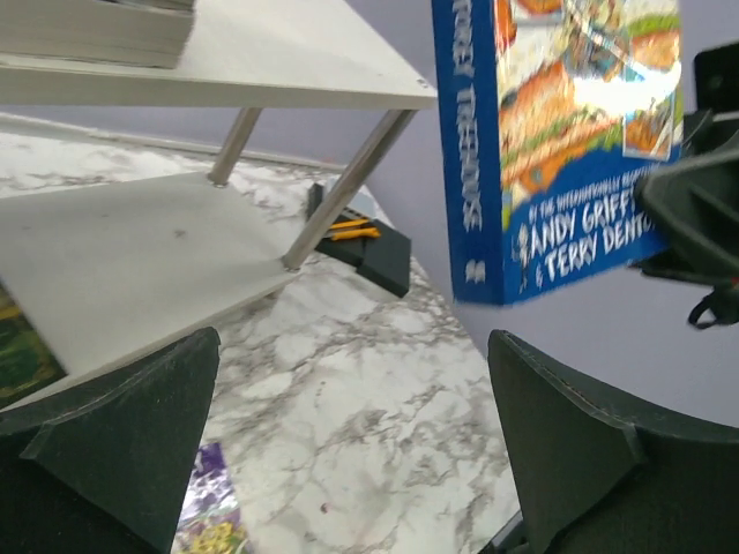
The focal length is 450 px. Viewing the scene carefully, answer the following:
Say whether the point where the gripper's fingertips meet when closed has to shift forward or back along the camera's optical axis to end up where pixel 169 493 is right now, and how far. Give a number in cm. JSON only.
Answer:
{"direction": "back", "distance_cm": 3.7}

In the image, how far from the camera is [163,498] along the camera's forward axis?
109 mm

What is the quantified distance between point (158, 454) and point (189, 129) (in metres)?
0.74

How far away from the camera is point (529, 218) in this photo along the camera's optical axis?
162 millimetres

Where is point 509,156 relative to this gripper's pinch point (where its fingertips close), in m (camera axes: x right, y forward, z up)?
(0.053, 0.005, 0.062)

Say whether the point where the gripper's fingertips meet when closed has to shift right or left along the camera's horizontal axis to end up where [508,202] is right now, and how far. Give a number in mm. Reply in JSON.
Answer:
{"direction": "right", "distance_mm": 53}

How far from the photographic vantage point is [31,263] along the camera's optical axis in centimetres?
40.4

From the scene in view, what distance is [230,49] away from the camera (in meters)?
0.25

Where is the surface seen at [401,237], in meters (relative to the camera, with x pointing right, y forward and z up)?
(0.056, 0.907, 0.091)

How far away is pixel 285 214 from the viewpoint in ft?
2.56

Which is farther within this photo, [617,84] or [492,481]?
[492,481]

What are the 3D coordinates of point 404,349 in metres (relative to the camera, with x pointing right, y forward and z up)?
(0.051, 0.734, -0.108)

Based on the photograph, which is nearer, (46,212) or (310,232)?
(46,212)

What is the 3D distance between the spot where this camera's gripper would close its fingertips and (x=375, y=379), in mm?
519

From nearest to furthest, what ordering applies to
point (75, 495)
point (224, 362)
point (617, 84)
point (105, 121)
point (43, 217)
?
point (75, 495) → point (617, 84) → point (43, 217) → point (224, 362) → point (105, 121)

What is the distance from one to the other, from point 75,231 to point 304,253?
0.25 metres

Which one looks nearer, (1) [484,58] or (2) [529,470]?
(2) [529,470]

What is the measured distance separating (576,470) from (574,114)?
0.451ft

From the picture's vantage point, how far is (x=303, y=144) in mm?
907

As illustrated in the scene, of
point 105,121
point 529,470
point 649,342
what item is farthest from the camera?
point 649,342

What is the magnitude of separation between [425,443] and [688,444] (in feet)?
2.00

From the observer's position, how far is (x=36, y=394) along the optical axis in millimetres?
321

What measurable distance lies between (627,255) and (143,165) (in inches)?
26.03

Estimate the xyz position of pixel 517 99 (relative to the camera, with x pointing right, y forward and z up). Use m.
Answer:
(0.050, 0.154, 0.063)

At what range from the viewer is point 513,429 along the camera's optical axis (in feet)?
0.41

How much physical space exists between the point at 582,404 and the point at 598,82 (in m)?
0.15

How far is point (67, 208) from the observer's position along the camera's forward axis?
1.510 ft
